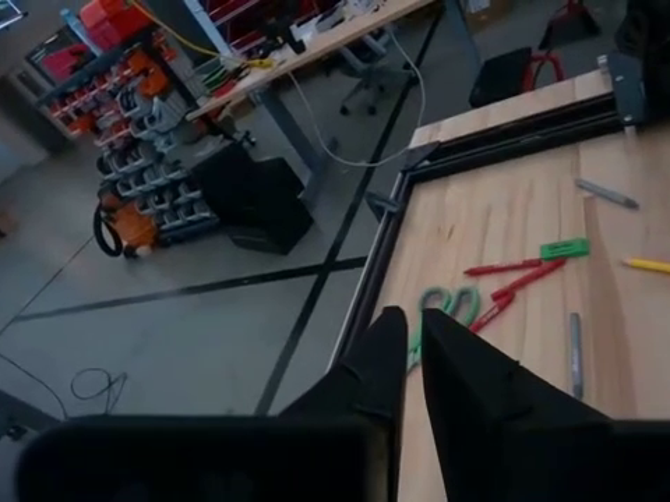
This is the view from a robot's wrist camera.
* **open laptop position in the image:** No open laptop visible
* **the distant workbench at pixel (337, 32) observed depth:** 2.17 meters
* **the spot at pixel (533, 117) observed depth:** 0.64 meters
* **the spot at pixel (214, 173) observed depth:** 2.26 meters
